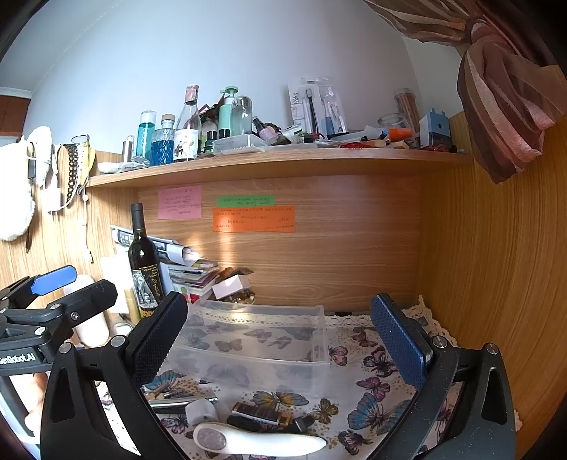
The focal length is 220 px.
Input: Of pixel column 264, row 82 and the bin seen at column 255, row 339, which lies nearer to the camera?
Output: The bin seen at column 255, row 339.
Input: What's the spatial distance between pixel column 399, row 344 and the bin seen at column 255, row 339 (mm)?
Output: 383 millimeters.
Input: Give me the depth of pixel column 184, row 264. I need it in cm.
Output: 46.0 centimeters.
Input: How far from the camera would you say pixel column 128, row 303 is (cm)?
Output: 41.8 centimeters.
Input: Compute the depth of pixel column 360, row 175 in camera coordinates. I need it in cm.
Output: 46.4 centimeters.
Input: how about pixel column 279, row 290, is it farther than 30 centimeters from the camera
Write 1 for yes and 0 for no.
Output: 1
